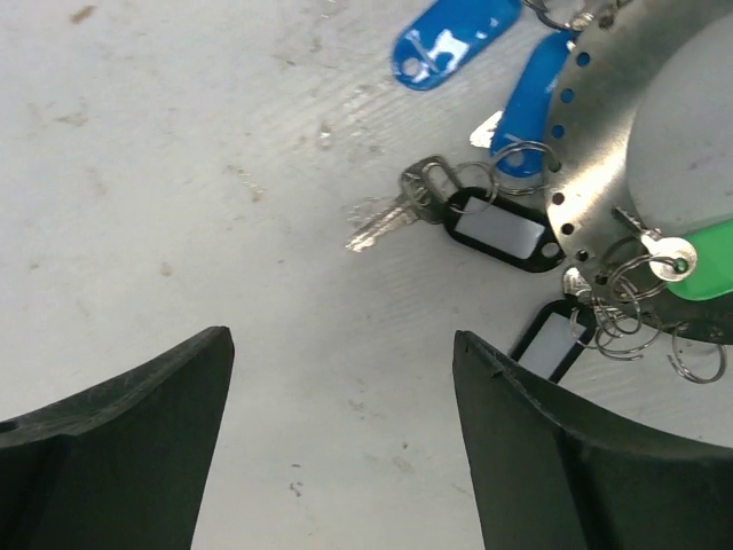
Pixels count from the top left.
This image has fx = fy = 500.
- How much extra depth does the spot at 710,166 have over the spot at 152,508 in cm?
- 7.4 centimeters
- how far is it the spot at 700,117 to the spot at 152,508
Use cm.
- 19.0 centimeters
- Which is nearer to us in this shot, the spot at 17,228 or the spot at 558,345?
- the spot at 558,345
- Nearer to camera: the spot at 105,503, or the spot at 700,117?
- the spot at 105,503
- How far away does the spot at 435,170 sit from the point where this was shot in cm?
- 18.6 centimeters
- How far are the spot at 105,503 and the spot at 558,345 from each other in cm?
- 16.8 centimeters
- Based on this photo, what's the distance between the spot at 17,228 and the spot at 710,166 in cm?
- 29.8 centimeters
